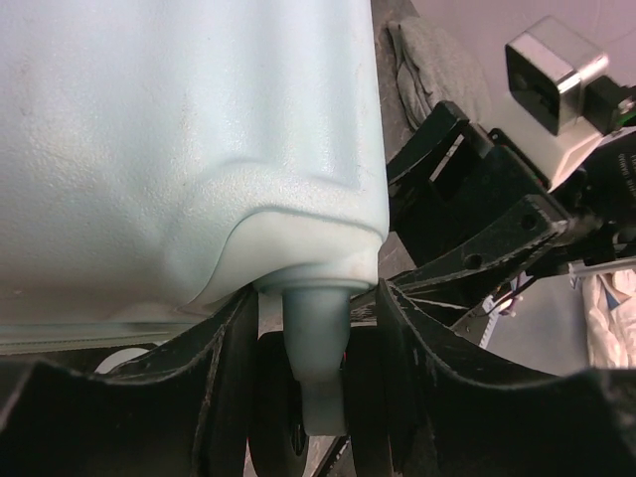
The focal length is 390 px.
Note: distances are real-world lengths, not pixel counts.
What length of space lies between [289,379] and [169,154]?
0.283 feet

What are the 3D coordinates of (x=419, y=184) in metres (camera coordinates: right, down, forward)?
(0.061, -0.035, 0.248)

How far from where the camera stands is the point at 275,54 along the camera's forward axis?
119 millimetres

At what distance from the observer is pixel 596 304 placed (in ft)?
2.823

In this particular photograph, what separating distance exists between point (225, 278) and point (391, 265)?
1.290ft

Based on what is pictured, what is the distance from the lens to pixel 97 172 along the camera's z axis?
0.285 ft

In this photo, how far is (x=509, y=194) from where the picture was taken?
0.206 meters

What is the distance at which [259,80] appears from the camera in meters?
0.113

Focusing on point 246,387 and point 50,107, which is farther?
point 246,387

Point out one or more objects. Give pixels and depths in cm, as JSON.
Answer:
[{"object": "mint caster stem", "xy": [318, 368], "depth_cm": 13.2}]

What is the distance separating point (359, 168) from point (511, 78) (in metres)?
0.122

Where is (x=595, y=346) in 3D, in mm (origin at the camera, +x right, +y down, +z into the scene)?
(589, 230, 832)

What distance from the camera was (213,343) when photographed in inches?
3.36

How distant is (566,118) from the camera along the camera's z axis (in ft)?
0.598

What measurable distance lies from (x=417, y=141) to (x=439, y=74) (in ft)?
1.396

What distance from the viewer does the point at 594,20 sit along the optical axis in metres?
0.616

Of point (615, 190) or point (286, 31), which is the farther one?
point (615, 190)

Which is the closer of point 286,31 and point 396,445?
point 396,445
